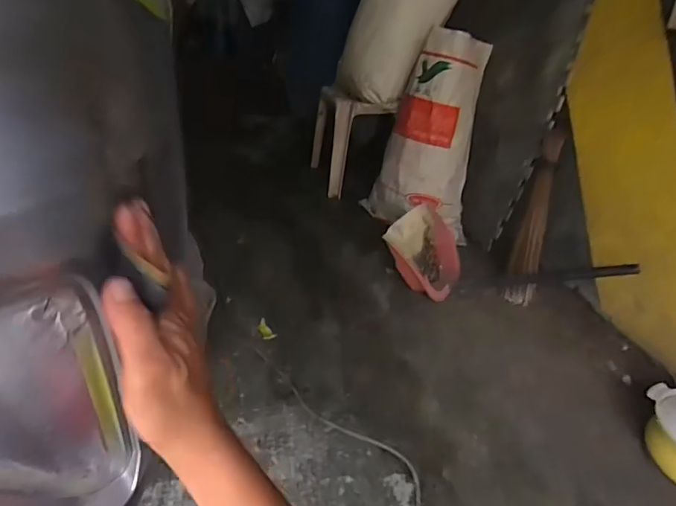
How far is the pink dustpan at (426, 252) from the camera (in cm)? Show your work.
Edge pixels: (398, 219), (448, 295)
Real size ~ 30.3 cm
Size in pixels = sqrt((448 - 398)**2 + (295 - 219)**2) = 91 px
Focal length ~ 490 px
Depth = focal length * real size / size in pixels = 490 * 30.3 / 91 = 163.2 cm
